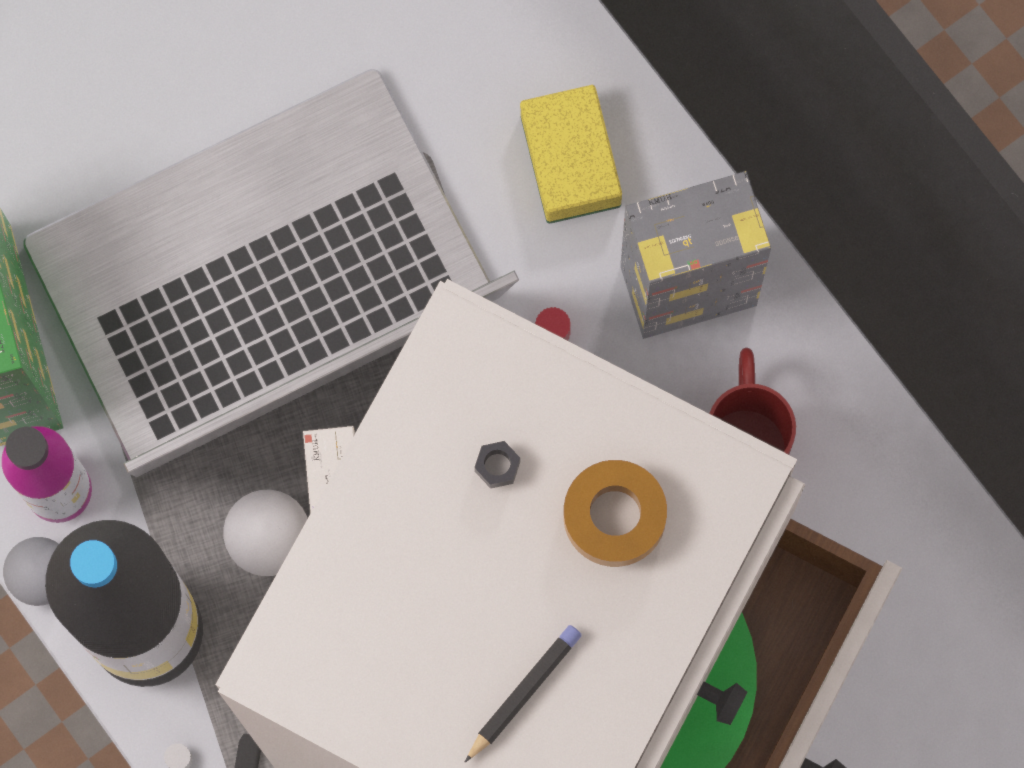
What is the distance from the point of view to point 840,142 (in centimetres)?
273.5

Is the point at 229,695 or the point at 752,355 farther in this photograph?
the point at 752,355

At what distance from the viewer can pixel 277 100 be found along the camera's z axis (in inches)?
103.79

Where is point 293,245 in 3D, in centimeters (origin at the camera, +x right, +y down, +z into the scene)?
(-17.3, -11.0, 259.4)

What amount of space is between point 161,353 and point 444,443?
0.556 metres

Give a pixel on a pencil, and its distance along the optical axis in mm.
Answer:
(525, 690), 2027 mm

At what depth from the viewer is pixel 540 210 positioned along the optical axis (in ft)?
8.574

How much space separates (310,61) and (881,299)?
0.609 metres

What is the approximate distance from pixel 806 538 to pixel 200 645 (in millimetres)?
572

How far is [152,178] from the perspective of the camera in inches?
102.66

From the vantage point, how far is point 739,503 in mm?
2063

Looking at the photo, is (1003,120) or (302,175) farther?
(1003,120)

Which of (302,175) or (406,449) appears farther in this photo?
(302,175)

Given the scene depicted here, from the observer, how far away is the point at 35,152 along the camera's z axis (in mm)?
2629

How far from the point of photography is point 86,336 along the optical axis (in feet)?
8.461

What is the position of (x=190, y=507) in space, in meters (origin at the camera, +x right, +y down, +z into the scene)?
(-0.252, 0.097, 2.560)

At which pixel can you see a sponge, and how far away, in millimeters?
[571,154], 2585 millimeters

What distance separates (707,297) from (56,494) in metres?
0.518

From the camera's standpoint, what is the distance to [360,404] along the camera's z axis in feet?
8.453
